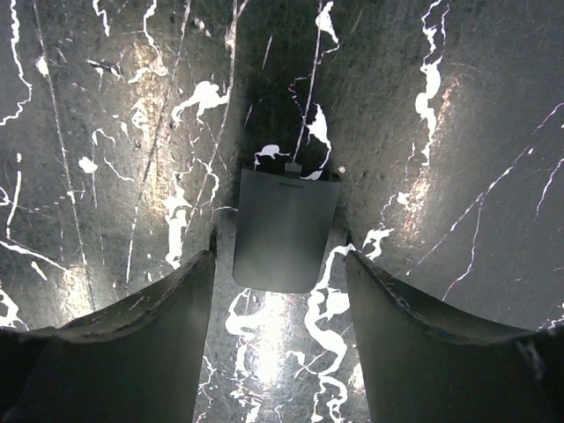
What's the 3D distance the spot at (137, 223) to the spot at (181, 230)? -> around 1.9 cm
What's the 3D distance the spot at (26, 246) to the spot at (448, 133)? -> around 18.4 cm
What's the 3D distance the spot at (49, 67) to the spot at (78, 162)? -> around 3.4 cm
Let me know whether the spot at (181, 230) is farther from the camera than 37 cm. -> nope
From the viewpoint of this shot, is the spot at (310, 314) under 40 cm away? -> yep
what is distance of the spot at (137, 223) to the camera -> around 14.7 cm
